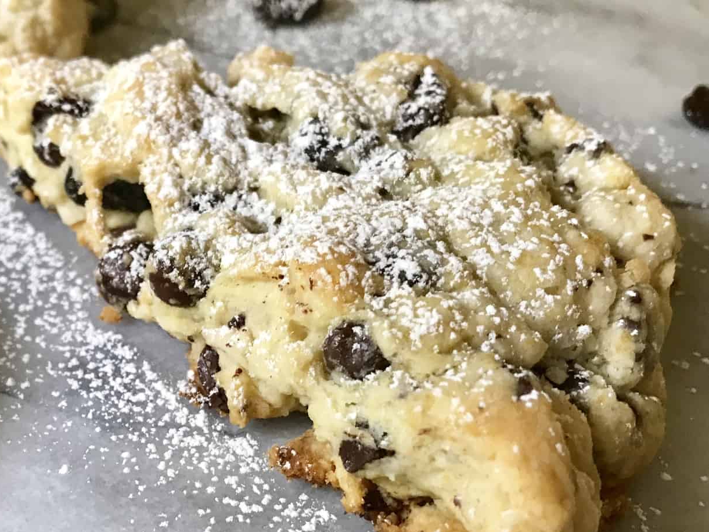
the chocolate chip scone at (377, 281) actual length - 0.09m
